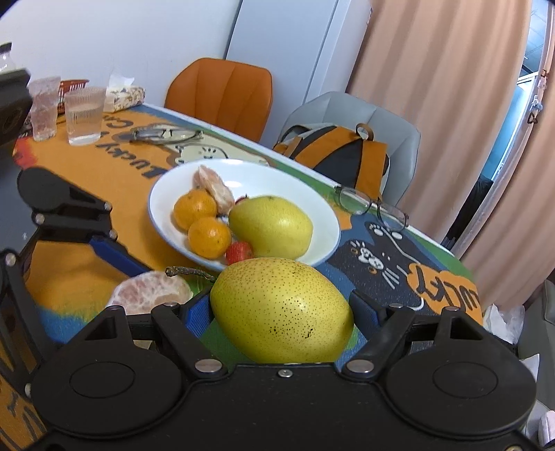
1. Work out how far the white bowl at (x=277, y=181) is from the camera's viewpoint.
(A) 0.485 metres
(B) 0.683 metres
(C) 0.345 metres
(C)
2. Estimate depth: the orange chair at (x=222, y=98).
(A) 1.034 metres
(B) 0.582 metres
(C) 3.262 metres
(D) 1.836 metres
(A)
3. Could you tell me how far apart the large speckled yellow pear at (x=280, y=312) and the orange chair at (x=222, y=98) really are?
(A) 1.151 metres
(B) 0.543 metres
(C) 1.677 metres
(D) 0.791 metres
(A)
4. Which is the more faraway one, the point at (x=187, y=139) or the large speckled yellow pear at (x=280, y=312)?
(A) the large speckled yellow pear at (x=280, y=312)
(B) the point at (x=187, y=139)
(B)
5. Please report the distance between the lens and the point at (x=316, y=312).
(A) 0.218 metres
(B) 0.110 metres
(B)
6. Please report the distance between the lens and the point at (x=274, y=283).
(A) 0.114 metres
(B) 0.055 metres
(A)
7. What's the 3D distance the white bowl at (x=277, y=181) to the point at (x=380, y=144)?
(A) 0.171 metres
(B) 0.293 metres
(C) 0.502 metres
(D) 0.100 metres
(C)
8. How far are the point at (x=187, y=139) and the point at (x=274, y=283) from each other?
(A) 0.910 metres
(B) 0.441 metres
(B)
